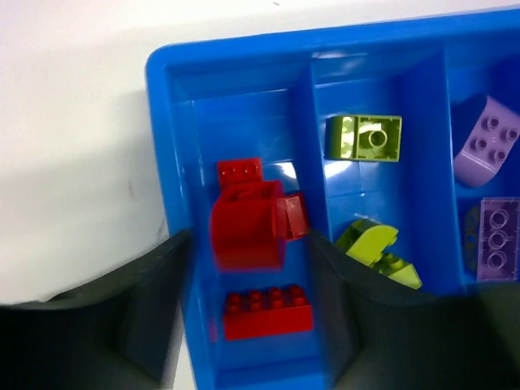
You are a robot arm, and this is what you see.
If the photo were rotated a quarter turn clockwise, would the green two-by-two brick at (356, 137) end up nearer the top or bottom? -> bottom
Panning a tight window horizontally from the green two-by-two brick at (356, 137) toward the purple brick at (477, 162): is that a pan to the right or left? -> right
